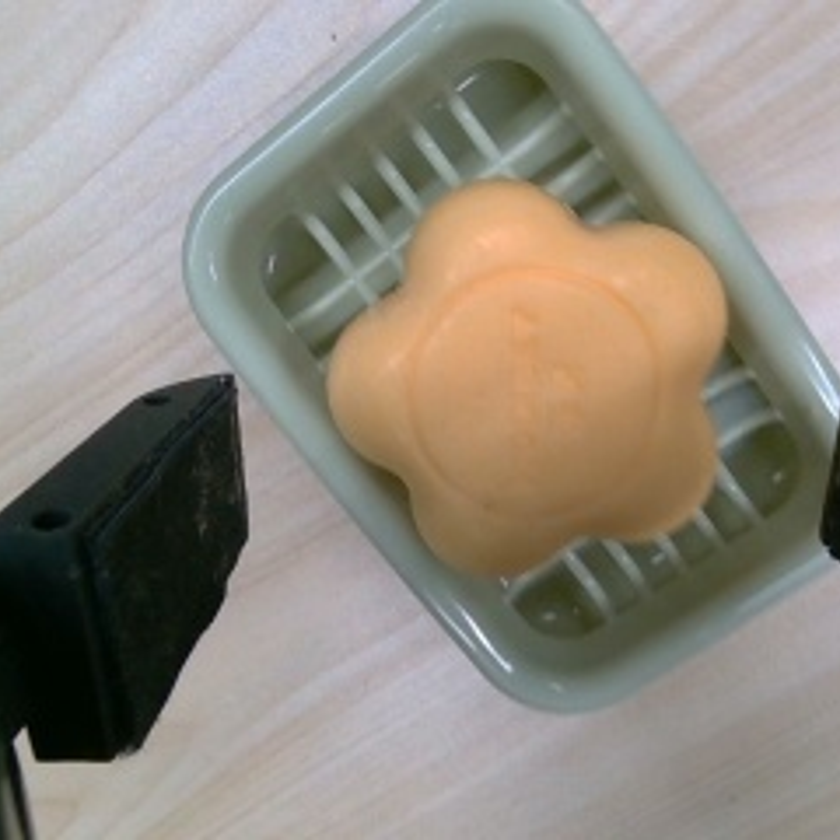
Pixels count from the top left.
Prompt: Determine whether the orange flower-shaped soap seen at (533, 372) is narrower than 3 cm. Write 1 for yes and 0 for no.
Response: 0

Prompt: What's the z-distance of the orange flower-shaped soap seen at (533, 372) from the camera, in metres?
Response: 0.114 m

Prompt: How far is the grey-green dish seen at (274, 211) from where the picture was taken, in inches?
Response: 5.3 in

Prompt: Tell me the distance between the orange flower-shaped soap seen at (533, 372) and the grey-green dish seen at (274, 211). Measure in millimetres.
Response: 58 mm

